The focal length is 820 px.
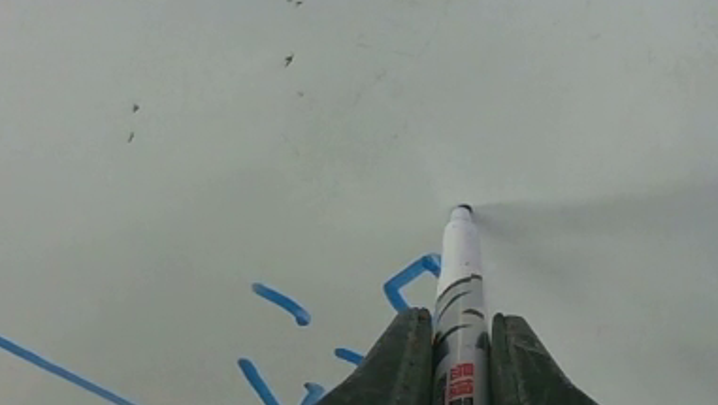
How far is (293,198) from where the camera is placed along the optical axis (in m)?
0.189

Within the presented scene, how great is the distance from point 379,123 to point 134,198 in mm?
57

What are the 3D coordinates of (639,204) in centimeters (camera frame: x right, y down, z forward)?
(6.6, 0.0, 18.6)

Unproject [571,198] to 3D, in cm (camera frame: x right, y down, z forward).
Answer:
(5.0, -0.1, 18.6)

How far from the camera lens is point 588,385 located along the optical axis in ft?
0.686

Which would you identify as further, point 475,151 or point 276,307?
point 276,307

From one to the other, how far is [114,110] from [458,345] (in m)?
0.094

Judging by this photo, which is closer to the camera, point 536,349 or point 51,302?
point 536,349

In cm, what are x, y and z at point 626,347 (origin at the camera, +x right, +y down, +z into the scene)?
(6.9, 3.8, 20.4)

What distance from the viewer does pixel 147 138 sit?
182 mm

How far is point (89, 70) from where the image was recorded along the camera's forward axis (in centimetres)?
17.5

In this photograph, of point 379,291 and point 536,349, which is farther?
point 379,291

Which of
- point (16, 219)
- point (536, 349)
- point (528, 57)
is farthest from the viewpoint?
point (16, 219)

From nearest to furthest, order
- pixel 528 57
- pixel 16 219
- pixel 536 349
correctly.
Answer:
pixel 536 349 < pixel 528 57 < pixel 16 219

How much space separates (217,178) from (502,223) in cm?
6.5

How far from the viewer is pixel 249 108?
0.179 meters

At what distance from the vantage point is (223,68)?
0.175 metres

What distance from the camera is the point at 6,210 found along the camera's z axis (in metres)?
0.191

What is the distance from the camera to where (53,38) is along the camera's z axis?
6.77 inches

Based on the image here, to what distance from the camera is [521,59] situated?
17.1 cm

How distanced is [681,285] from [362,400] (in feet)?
0.416

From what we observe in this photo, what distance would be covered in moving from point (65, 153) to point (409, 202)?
0.074 meters

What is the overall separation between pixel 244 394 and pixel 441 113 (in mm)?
91
